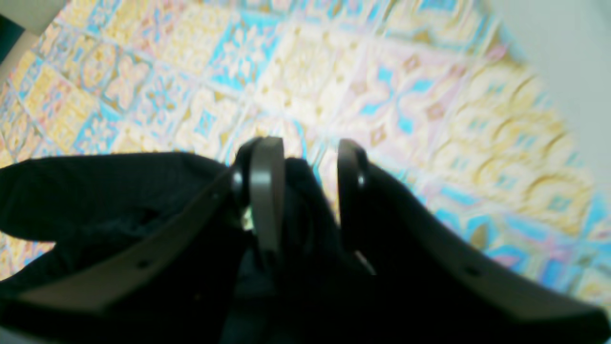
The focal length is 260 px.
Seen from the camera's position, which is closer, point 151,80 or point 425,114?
point 425,114

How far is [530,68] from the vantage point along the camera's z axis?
0.579 ft

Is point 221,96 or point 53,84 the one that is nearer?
point 221,96

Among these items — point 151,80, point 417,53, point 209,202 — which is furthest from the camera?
point 151,80

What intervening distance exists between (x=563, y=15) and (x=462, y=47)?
63mm

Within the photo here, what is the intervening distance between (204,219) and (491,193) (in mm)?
174

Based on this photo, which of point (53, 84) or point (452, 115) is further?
point (53, 84)

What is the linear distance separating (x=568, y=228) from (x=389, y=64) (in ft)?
0.531

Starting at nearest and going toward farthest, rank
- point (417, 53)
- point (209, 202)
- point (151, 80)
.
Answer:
point (209, 202) < point (417, 53) < point (151, 80)

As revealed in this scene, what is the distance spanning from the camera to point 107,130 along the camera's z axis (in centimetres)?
34.9

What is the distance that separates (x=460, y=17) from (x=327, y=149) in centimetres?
14.6

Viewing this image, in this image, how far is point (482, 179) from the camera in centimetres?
17.0

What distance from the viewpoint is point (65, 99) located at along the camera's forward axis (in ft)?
1.376

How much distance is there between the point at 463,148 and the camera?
0.180 m

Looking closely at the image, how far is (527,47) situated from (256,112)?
219 millimetres

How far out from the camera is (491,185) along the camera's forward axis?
0.167m

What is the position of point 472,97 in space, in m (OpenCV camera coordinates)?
(0.120, -0.054, 0.186)

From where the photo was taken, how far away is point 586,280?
13.9cm

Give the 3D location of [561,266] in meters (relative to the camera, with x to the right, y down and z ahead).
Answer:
(0.143, 0.053, 0.144)

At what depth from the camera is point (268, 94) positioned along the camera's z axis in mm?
258

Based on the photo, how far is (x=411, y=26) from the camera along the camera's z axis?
0.219 m

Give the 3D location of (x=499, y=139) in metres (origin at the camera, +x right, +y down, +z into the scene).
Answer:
(0.129, -0.022, 0.173)

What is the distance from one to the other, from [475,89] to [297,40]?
0.549ft
